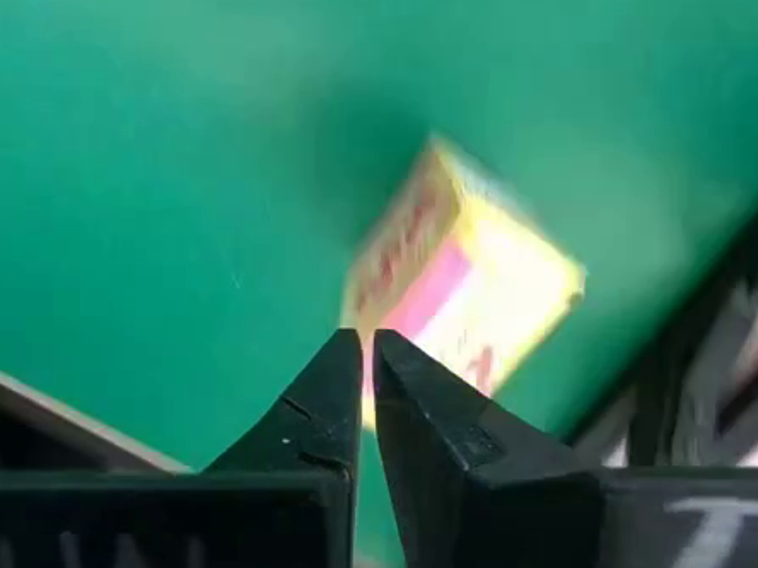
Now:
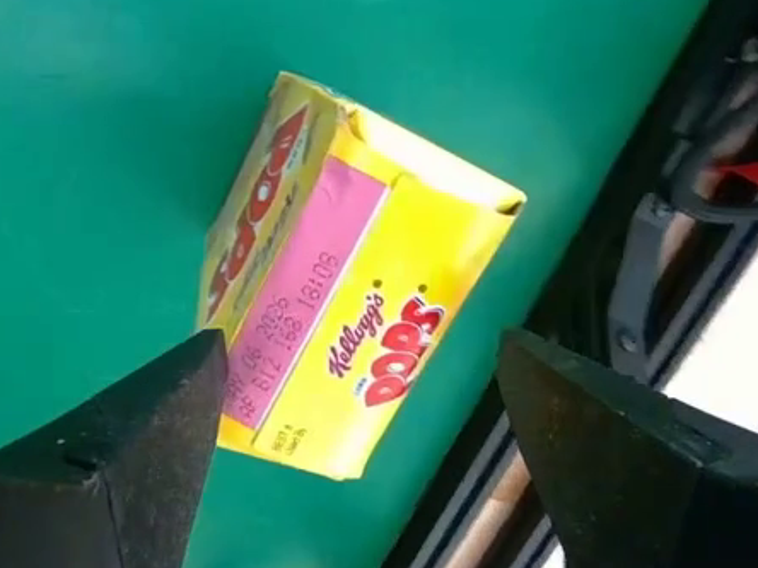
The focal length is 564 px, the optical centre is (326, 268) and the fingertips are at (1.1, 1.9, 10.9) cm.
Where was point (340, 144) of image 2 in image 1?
[456, 230]
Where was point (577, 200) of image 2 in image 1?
[679, 279]
